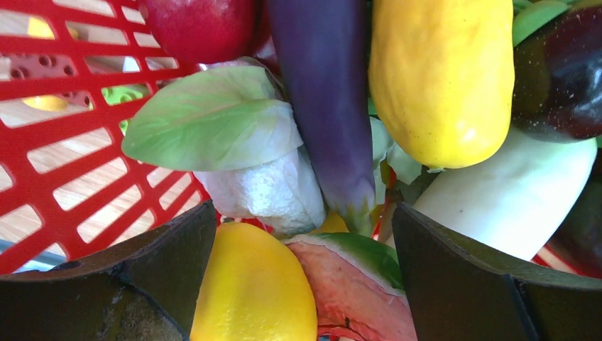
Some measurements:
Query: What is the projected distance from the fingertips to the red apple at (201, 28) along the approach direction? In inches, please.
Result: 3.4 inches
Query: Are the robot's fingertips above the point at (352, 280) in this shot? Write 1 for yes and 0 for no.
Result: 1
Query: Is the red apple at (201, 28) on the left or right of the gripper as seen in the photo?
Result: left
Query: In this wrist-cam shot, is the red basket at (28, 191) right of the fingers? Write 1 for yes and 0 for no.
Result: 0
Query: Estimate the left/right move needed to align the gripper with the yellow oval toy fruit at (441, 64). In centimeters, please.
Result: 5.4 centimeters right
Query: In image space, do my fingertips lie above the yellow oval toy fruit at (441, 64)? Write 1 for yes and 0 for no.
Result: 0
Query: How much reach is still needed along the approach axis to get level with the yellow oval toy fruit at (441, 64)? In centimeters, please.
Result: 2.8 centimeters
